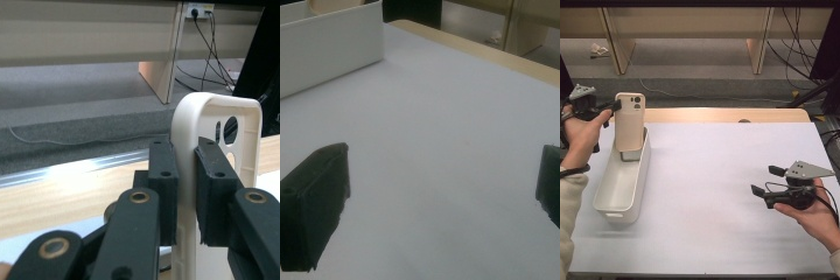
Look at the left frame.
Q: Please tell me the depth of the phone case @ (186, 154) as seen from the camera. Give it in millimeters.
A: It's 98 mm away.
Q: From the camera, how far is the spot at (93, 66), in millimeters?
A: 2259 mm.
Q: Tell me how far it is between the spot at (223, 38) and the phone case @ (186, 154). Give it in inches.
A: ~67.9 in
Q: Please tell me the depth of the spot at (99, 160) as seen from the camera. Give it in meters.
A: Looks like 1.337 m.
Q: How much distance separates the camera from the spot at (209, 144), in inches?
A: It's roughly 4.1 in from the lens.
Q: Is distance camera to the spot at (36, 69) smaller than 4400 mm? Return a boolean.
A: true
